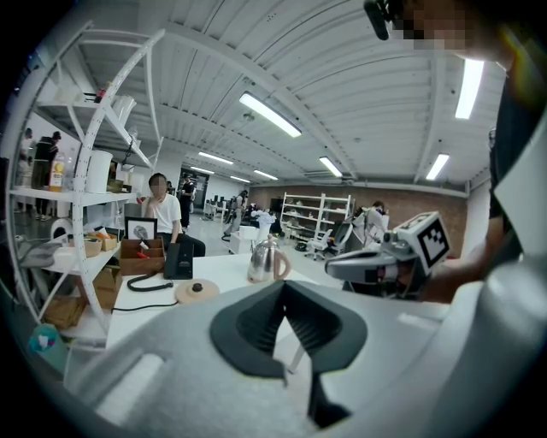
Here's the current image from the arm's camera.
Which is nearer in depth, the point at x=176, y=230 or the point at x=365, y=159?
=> The point at x=176, y=230, I think.
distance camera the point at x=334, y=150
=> The point at x=334, y=150 sits about 2.71 metres away.
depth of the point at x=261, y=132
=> Maybe 2.77 metres.
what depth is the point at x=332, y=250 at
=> That's 3.76 metres.
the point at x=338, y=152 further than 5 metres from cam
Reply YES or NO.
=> NO
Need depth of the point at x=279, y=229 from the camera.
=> Close to 4.67 metres.
